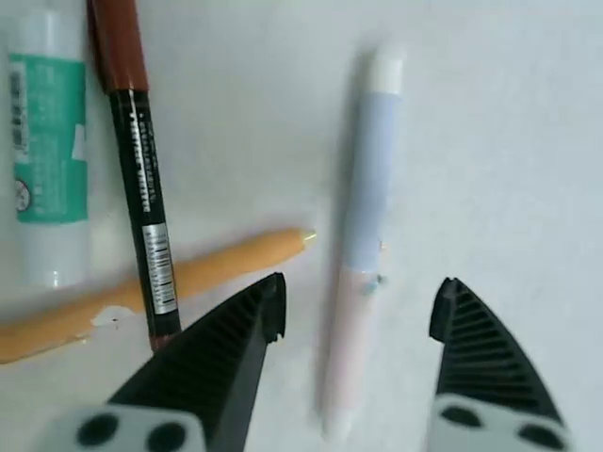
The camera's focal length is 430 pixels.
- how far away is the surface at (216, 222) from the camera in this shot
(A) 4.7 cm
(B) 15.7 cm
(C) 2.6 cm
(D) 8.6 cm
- (B) 15.7 cm
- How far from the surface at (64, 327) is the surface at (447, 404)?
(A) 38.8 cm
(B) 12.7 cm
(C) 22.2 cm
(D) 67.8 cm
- (B) 12.7 cm
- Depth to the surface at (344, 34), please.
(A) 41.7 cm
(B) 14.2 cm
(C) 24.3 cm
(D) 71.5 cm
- (B) 14.2 cm
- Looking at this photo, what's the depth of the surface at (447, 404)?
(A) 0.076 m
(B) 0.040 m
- (A) 0.076 m
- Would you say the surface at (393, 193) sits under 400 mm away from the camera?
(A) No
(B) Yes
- (B) Yes
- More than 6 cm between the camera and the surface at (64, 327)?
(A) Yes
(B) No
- (A) Yes
